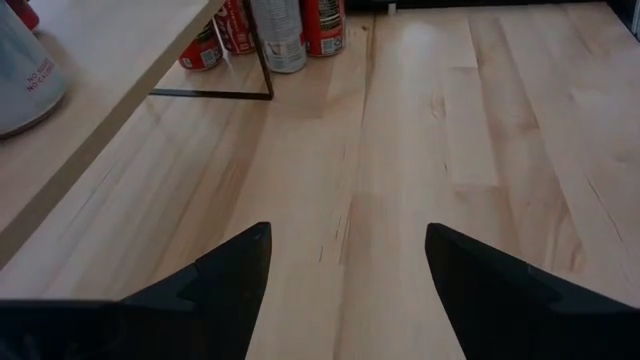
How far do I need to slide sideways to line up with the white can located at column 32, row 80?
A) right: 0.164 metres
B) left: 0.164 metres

B

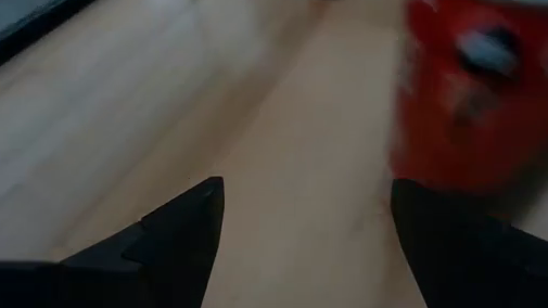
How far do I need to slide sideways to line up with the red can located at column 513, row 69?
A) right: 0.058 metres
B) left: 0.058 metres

A

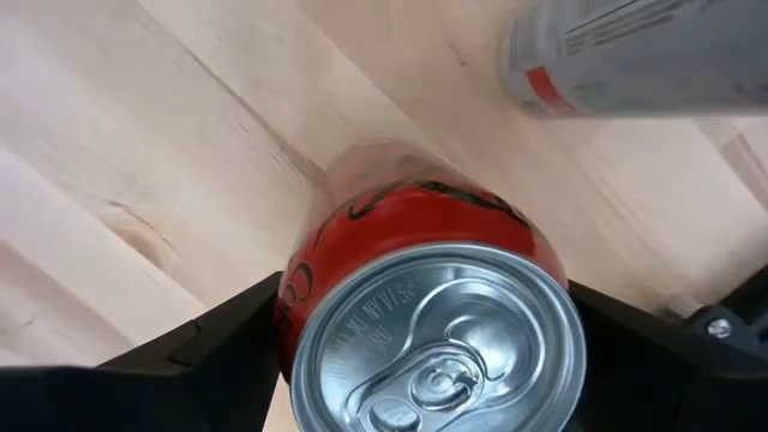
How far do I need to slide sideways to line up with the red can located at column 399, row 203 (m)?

left: 0.007 metres

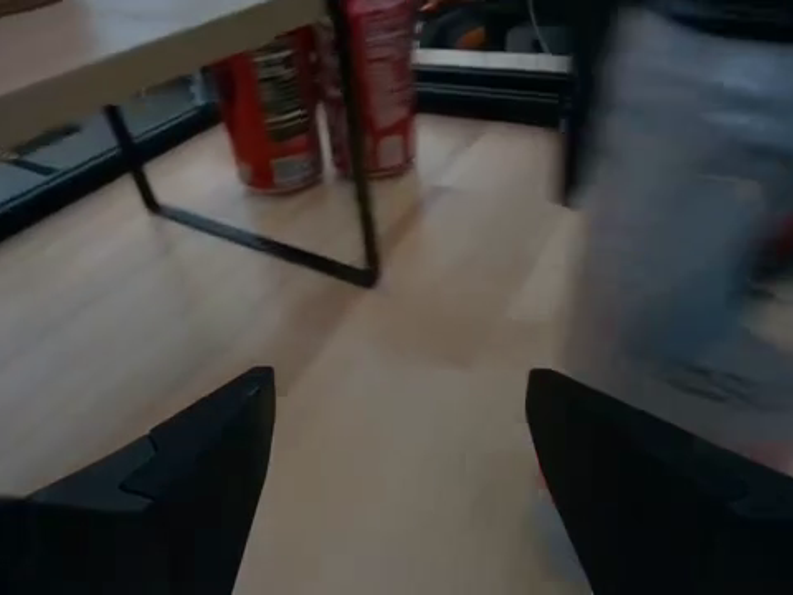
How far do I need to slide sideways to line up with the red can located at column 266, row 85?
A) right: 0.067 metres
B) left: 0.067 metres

B

